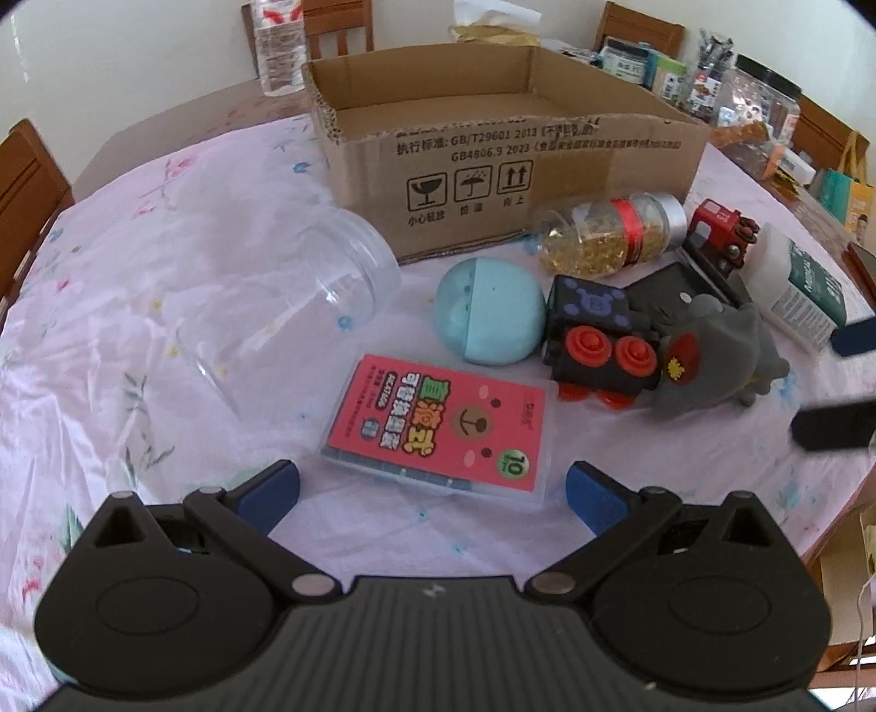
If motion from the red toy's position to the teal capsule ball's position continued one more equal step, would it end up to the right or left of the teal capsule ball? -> Left
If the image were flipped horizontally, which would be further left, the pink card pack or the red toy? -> The red toy
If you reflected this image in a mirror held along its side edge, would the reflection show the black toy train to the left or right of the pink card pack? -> Left
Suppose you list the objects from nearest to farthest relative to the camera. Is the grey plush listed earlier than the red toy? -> Yes
